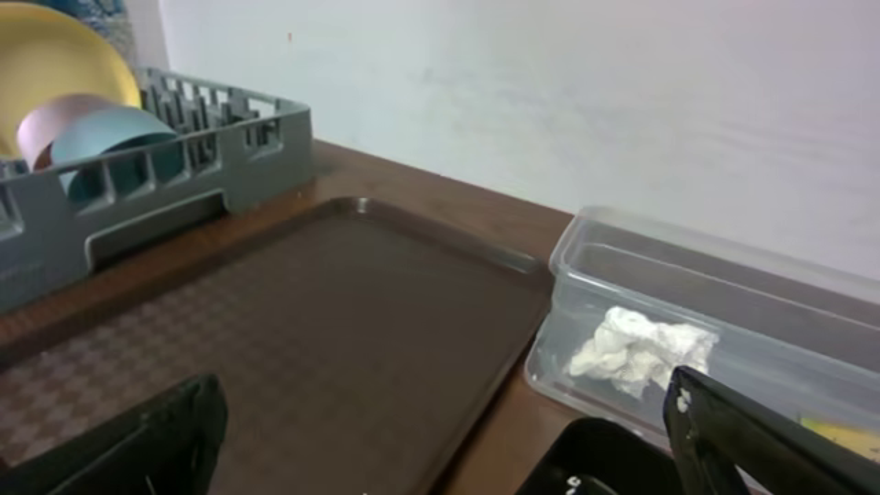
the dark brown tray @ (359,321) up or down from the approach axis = down
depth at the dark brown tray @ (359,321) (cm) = 37.5
